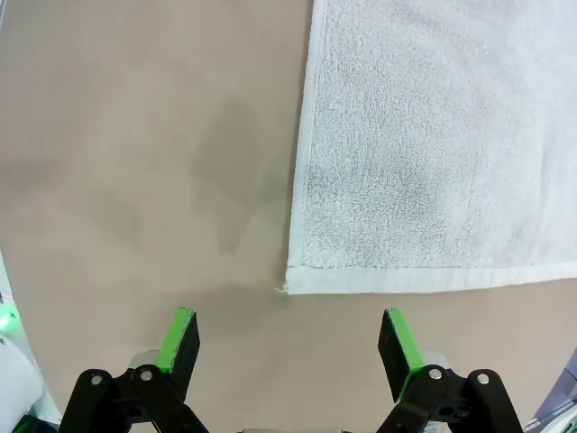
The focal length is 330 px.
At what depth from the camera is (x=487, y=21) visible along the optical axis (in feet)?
0.49

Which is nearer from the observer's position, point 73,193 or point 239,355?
point 73,193

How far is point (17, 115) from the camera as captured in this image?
13.1 cm

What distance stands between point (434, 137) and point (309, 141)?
7.2cm

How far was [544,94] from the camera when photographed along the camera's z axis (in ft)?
0.55

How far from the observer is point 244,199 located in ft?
0.55

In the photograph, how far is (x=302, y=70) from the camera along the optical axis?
0.15 metres

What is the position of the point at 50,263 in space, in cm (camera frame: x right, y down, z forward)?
(-14.7, 2.4, 16.1)

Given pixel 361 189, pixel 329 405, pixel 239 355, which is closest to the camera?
pixel 361 189

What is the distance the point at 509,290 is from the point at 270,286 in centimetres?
19.1

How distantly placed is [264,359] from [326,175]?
0.406 ft

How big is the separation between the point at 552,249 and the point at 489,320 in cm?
8.4

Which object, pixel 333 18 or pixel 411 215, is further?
pixel 411 215

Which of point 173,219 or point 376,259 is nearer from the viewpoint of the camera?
point 173,219

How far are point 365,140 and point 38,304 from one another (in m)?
0.23

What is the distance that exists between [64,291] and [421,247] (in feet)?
0.74

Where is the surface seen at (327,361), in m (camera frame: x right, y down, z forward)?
(0.026, 0.094, 0.209)

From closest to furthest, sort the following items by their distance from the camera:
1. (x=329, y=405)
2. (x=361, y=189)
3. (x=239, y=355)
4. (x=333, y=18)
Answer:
(x=333, y=18), (x=361, y=189), (x=239, y=355), (x=329, y=405)

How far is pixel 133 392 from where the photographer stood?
8.3 cm

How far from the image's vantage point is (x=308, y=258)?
0.594 feet

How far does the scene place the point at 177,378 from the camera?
3.81 inches

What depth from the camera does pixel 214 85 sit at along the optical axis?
146 mm

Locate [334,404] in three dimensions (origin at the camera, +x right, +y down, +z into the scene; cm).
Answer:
(3.4, 14.0, 22.5)
